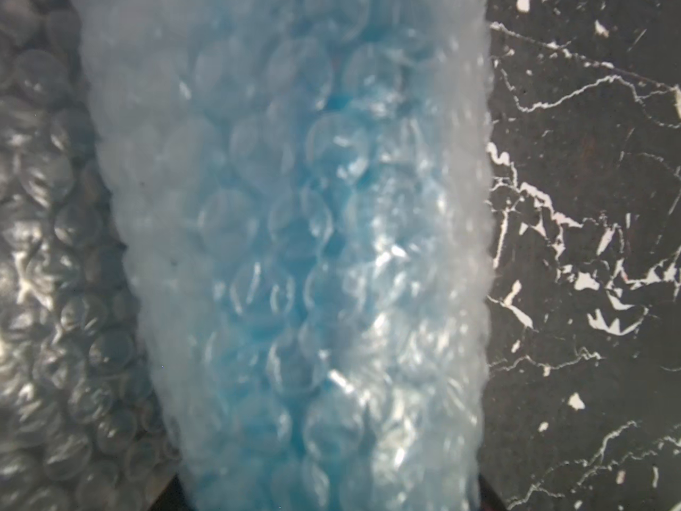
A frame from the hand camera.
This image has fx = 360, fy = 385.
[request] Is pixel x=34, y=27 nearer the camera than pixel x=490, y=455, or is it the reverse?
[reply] Pixel x=34, y=27
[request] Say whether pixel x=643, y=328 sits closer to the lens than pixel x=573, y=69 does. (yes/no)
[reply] No
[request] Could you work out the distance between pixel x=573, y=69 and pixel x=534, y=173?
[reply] 4.3 centimeters
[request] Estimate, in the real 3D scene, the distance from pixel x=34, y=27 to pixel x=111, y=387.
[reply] 8.2 centimeters
